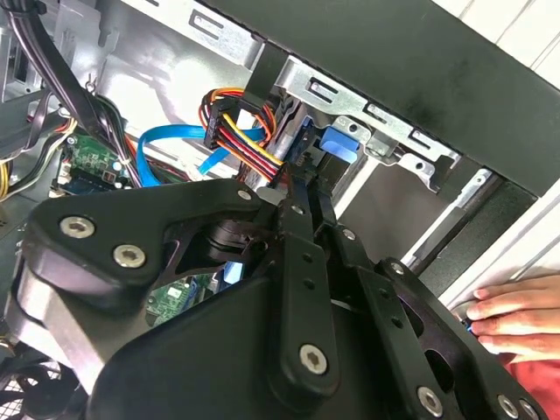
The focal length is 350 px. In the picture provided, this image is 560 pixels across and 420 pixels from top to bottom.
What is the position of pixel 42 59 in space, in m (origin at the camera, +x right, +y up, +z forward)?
(-0.114, 0.072, 0.165)

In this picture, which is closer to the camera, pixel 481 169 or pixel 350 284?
pixel 350 284

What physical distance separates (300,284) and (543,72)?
338 millimetres

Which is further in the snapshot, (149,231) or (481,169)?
(481,169)

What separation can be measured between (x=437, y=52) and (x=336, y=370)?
0.11 meters

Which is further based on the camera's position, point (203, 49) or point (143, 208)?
point (203, 49)

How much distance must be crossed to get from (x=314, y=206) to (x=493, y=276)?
35.6 cm

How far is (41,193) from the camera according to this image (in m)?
0.34

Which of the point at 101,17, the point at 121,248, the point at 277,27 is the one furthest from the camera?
the point at 101,17

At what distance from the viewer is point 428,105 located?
0.429 feet

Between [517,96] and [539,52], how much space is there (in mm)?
225

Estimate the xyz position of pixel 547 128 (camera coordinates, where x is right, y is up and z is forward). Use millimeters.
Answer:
(106, 31, 135)

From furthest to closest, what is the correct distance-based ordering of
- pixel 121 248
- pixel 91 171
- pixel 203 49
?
pixel 91 171
pixel 203 49
pixel 121 248

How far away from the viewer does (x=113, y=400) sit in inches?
2.04

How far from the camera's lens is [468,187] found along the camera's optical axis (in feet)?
0.51

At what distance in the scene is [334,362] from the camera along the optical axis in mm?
67

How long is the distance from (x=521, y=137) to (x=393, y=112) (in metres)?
0.05

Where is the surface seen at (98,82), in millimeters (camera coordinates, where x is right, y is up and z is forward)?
(-125, 87, 238)

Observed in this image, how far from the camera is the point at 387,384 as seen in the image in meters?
0.07

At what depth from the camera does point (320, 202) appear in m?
0.15

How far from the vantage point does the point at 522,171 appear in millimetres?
143

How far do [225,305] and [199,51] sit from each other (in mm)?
263

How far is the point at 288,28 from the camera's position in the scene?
0.12 m
